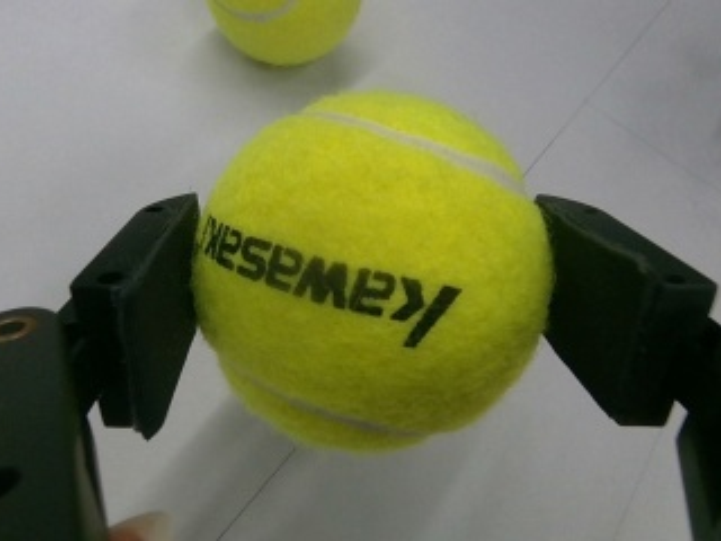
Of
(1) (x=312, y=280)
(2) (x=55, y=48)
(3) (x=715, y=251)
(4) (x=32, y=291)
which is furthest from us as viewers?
(3) (x=715, y=251)

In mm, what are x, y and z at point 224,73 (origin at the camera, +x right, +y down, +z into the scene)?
(-60, -86, 210)

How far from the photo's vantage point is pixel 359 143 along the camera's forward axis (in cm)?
8.4

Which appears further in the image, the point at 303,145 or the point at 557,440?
the point at 557,440

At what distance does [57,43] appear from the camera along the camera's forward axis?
0.200 m

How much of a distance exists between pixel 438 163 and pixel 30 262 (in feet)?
0.467

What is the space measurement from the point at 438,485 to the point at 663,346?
92mm

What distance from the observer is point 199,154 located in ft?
0.616

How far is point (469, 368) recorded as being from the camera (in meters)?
0.085

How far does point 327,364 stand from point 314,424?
0.051ft

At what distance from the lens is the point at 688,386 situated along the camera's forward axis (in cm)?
8.0

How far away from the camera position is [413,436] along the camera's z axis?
0.092 metres

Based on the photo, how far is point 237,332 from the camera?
0.088m

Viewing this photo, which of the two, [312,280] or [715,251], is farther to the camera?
[715,251]

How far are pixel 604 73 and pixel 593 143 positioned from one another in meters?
0.055

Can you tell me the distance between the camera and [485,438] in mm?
161

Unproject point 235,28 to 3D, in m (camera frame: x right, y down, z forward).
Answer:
(-0.049, -0.094, 0.187)
